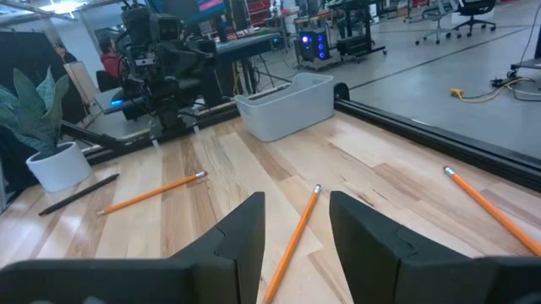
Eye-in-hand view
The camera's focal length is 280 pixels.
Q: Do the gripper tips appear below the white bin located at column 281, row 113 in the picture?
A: yes
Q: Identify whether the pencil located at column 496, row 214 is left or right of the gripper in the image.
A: right
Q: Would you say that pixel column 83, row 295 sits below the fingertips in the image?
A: yes
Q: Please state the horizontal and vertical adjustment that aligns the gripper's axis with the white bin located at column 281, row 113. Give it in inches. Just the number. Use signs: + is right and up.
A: [0.2, -2.4]
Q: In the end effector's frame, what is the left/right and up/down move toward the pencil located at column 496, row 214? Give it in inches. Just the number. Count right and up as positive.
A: [8.4, -3.8]
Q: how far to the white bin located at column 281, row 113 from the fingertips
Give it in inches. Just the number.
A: 17.2
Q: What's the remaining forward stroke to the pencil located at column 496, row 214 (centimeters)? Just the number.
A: 13.8
